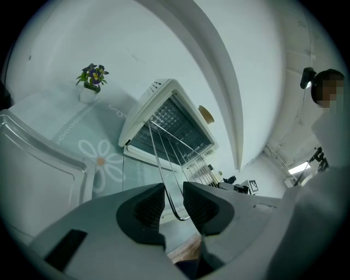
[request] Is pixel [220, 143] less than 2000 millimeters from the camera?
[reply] Yes.
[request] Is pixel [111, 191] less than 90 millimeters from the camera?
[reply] No.
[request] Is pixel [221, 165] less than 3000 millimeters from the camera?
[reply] Yes.
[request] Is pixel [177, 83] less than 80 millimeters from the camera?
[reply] No.
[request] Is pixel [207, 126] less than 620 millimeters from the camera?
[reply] Yes.
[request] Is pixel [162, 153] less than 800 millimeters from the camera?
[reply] Yes.
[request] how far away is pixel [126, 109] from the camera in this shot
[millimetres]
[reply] About 485 millimeters.
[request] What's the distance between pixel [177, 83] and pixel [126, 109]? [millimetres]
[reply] About 461 millimeters.
